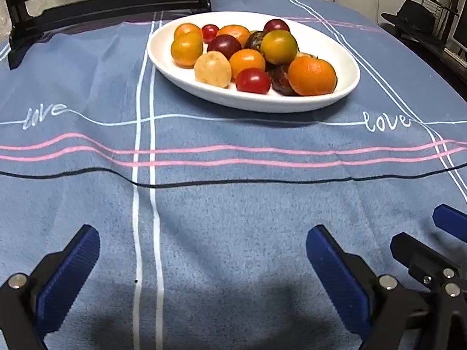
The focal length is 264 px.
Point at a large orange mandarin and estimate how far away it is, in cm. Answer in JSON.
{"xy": [311, 75], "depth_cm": 20.4}
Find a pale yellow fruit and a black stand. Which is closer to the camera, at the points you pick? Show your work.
Pale yellow fruit: at (213, 69), depth ≈ 24.0 cm
Black stand: at (104, 5), depth ≈ 38.2 cm
Compare the depths: 24.0 < 38.2
Closer to the camera: pale yellow fruit
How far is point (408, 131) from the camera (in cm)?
22.0
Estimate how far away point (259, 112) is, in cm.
24.3
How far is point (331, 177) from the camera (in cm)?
19.2
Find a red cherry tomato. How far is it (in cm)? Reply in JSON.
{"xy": [252, 81], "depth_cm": 23.0}
